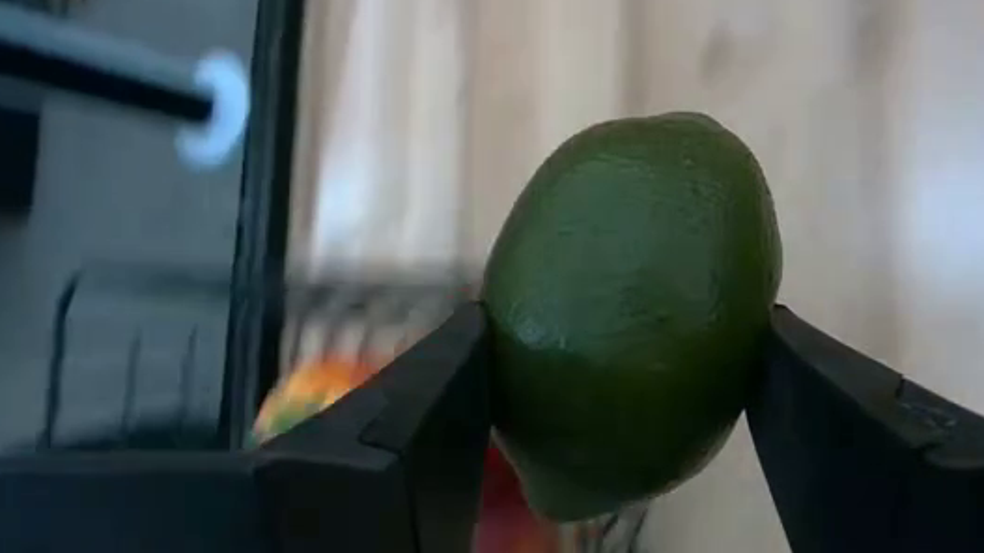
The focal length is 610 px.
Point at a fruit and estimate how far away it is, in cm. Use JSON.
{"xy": [635, 271], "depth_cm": 8.7}
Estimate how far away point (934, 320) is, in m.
0.246
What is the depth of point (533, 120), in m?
0.331
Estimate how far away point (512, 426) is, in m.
0.092
